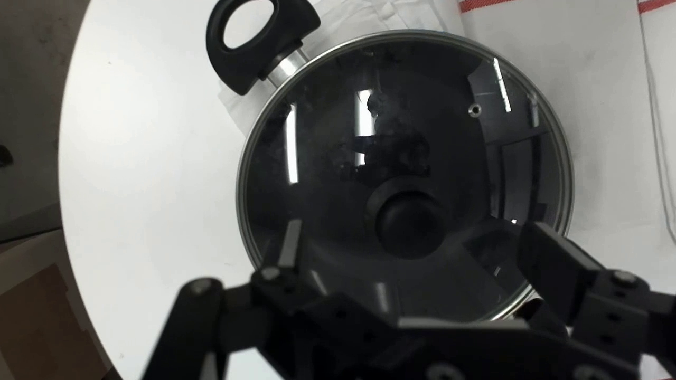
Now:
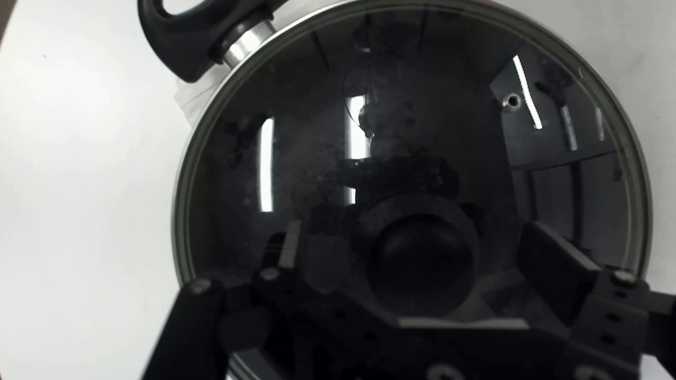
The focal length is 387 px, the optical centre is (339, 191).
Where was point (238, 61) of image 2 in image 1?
[281, 81]
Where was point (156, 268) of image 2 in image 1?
[207, 231]
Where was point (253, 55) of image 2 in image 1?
[292, 78]
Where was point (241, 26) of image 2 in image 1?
[280, 55]
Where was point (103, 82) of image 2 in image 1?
[159, 84]
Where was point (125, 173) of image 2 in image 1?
[180, 157]
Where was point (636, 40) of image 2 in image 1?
[588, 41]
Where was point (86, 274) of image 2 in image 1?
[152, 236]
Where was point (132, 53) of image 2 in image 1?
[182, 60]
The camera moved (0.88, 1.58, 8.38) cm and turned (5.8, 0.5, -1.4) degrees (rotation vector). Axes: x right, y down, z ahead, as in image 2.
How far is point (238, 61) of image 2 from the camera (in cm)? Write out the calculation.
In image 1: (281, 81)
Lens distortion: small
Corrected for the turn = (281, 81) rotated by (-5.8, -0.5, 1.4) degrees = (281, 121)
Parallax in y = 121 − 61 = 60 px
Pixels from centre = 121 − 191 = -70 px
Depth = (focal length × move down − pixels from centre × move ahead) / parallax = (387 × 1.58 − (-70) × 8.38) / 60 = (611.46 − (-586.6)) / 60 = 1198.06 / 60 = 20.0 cm
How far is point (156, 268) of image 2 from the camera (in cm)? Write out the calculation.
In image 1: (207, 231)
Lens distortion: small
Corrected for the turn = (207, 231) rotated by (-5.8, -0.5, 1.4) degrees = (200, 268)
Parallax in x = 200 − 156 = 44 px
Pixels from centre = 200 − 339 = -139 px
Depth = (focal length × move right − pixels from centre × move ahead) / parallax = (387 × 0.88 − (-139) × 8.38) / 44 = (340.56 − (-1164.82)) / 44 = 1505.38 / 44 = 34.2 cm
